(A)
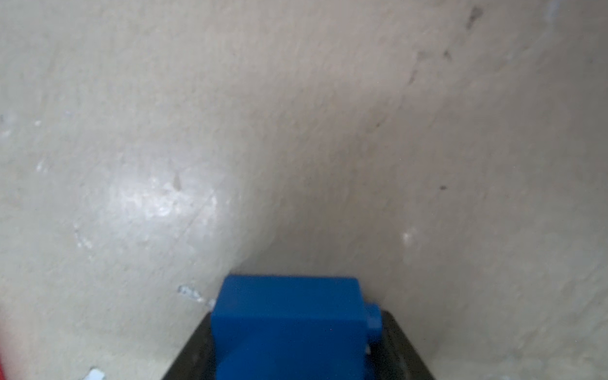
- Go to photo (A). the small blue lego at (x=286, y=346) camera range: 9 centimetres
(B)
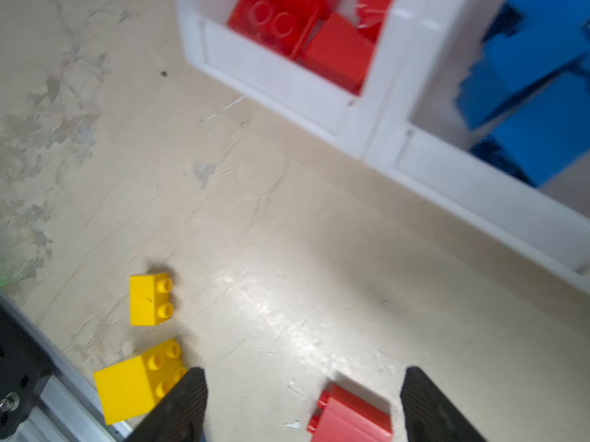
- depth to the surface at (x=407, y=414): 9 centimetres
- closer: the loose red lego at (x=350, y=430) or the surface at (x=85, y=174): the loose red lego at (x=350, y=430)
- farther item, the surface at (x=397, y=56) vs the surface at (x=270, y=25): the surface at (x=270, y=25)
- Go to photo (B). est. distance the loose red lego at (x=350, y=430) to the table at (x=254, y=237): 12 centimetres
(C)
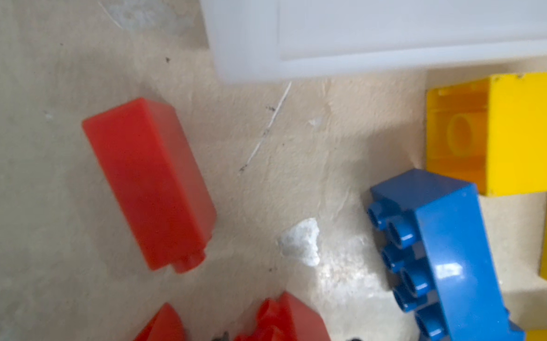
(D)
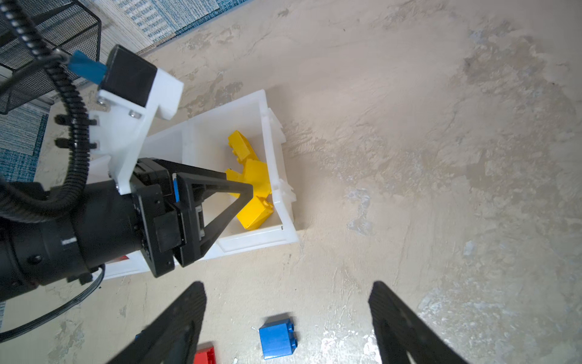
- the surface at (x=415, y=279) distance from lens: 23 centimetres
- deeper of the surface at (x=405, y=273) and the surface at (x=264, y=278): the surface at (x=264, y=278)
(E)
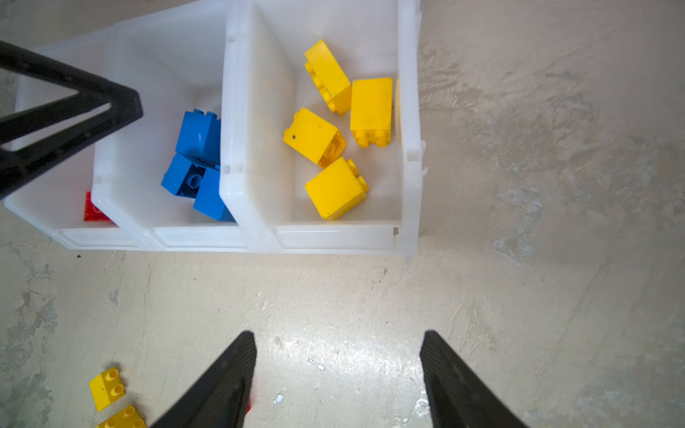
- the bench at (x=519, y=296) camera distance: 18 centimetres
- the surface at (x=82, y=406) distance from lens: 28 centimetres
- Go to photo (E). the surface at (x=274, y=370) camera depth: 23 centimetres
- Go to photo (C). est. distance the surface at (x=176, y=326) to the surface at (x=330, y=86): 10 centimetres
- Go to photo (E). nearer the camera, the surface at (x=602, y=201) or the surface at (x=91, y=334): the surface at (x=602, y=201)
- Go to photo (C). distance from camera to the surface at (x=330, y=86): 11 centimetres
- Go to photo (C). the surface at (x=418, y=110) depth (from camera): 11 centimetres
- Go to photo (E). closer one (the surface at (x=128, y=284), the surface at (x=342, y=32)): the surface at (x=342, y=32)
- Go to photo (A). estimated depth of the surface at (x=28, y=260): 10 centimetres
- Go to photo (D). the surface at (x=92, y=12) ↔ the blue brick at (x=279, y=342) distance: 68 centimetres
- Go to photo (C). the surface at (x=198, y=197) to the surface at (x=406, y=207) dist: 6 centimetres
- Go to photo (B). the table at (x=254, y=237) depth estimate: 19 centimetres
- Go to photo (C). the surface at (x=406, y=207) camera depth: 9 centimetres
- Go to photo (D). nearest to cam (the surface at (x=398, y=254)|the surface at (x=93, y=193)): the surface at (x=93, y=193)
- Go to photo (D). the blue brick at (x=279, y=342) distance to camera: 25 centimetres
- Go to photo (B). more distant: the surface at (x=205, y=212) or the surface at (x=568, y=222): the surface at (x=205, y=212)
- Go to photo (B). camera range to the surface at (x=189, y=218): 21 centimetres
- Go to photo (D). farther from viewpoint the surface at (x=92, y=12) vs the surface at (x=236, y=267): the surface at (x=92, y=12)
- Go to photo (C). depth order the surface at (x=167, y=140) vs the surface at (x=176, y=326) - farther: the surface at (x=176, y=326)
